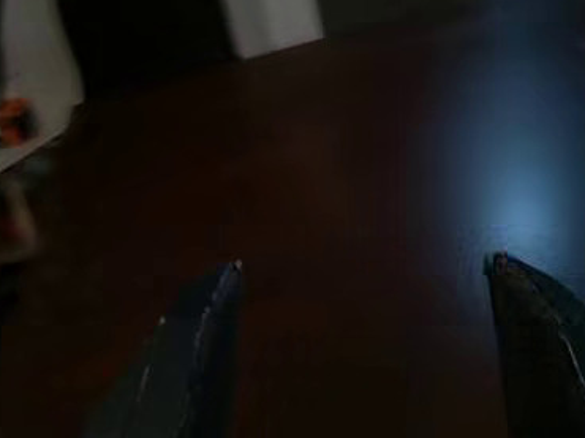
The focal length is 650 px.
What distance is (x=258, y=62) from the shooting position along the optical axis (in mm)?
819

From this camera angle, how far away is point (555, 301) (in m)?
0.089

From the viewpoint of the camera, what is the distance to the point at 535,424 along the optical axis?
0.089 m

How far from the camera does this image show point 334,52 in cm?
79.8

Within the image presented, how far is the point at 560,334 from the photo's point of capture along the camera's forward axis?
0.083 meters

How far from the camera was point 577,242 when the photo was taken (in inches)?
14.11

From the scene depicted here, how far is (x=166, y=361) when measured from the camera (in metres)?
0.083

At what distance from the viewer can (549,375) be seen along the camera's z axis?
0.084 metres
